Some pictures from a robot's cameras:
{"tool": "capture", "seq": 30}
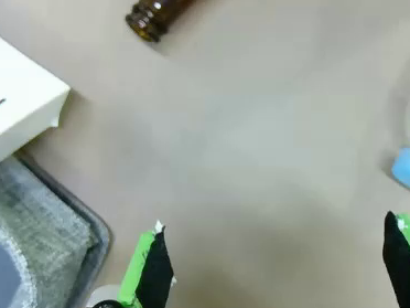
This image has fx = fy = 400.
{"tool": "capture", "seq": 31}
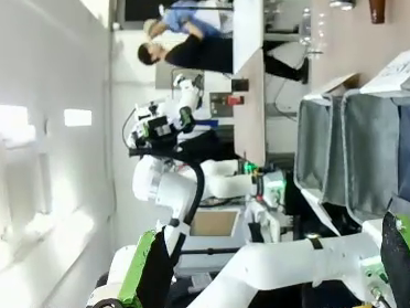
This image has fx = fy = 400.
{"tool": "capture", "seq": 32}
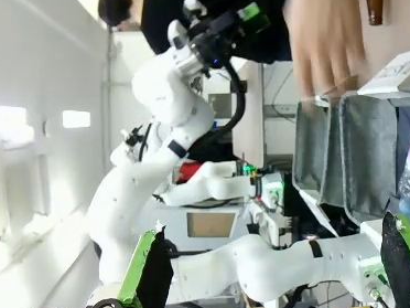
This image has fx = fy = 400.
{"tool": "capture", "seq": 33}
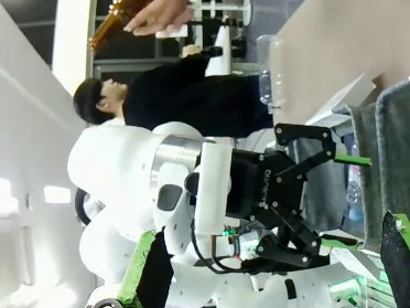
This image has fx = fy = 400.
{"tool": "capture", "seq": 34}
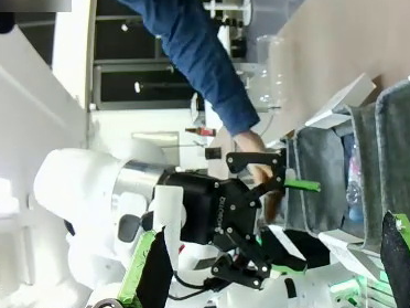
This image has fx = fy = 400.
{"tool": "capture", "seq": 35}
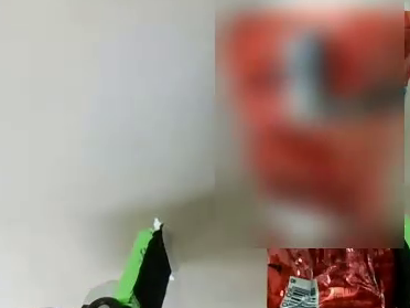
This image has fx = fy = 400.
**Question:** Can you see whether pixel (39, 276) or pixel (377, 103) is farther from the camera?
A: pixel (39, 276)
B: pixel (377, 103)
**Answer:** A

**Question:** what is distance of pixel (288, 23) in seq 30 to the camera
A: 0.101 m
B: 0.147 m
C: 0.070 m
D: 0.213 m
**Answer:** D

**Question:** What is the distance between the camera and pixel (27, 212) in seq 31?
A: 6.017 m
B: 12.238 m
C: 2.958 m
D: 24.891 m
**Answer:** C

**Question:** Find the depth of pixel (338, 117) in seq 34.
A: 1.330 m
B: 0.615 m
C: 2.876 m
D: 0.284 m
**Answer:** B

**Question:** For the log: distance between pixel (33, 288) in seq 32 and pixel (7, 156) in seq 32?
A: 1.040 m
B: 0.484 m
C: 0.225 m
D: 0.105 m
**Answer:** A

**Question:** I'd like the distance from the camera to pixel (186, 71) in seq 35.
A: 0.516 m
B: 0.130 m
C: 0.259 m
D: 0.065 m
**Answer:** B

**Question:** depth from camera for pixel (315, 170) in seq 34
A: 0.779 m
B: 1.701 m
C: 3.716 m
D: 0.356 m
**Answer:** A

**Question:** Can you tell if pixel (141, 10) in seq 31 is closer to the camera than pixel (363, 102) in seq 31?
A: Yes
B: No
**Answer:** B

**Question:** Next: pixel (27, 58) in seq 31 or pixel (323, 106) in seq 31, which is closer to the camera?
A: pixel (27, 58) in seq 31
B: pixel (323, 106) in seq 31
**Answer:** B

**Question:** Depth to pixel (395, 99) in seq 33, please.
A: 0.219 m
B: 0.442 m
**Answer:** B

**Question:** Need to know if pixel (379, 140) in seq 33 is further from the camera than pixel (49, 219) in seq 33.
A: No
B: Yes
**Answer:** A

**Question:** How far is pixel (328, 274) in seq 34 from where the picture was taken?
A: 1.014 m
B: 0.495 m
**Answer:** A

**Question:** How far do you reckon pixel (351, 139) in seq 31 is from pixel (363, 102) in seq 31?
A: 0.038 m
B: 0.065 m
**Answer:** B

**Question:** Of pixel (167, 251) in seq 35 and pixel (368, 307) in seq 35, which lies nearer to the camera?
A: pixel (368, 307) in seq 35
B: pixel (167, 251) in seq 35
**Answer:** A

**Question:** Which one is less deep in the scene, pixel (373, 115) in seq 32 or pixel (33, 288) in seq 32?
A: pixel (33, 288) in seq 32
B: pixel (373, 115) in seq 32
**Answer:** B

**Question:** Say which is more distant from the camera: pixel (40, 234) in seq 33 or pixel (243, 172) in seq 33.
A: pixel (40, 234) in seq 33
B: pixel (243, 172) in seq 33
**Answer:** A

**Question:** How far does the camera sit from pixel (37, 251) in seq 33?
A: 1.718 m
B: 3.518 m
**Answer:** B

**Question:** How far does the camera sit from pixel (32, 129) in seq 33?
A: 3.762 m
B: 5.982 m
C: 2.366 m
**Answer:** A

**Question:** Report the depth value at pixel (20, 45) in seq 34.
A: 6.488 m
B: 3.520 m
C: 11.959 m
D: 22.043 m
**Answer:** B

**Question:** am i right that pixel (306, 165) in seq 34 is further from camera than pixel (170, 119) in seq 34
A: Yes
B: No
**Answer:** B

